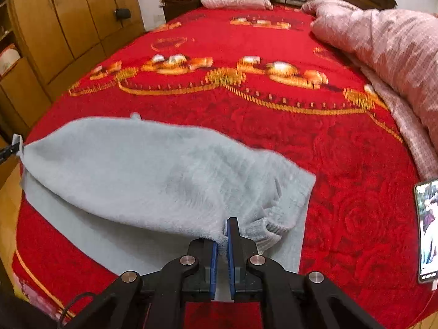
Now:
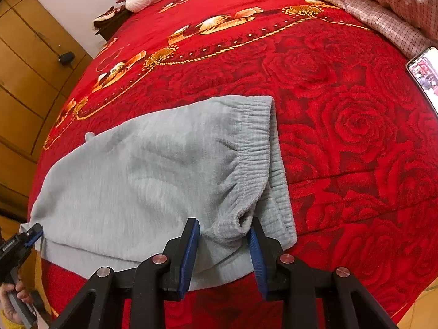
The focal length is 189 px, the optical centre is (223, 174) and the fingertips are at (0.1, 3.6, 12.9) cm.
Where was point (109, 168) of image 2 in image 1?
[155, 158]
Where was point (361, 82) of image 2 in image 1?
[376, 189]
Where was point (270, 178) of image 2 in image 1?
[292, 235]
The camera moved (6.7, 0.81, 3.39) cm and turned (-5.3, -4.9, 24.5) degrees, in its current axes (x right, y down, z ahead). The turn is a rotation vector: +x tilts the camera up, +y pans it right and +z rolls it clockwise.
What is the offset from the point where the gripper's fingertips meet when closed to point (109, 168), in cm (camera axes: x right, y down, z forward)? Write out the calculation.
Same point in image 1: (155, 158)
Lens distortion: too large to triangulate
Depth by eye: about 19.0 cm
Right of the camera: about -13.2 cm
Down from the camera: about -0.7 cm
Offset = (right, down, depth) - fingertips = (-13.2, -0.7, 19.0) - (0.1, 3.6, 12.9) = (-13.3, -4.3, 6.1) cm
Would the fingertips close on that exact spot? no
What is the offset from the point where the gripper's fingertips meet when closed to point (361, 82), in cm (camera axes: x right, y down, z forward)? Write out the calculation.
Same point in image 1: (376, 189)
Lens distortion: too large to triangulate
Depth by eye: about 14.3 cm
Right of the camera: about 14.7 cm
Down from the camera: about -9.8 cm
Offset = (right, down, depth) - fingertips = (14.7, -9.8, 14.3) - (0.1, 3.6, 12.9) = (14.6, -13.4, 1.4) cm
Would the fingertips close on that exact spot? no
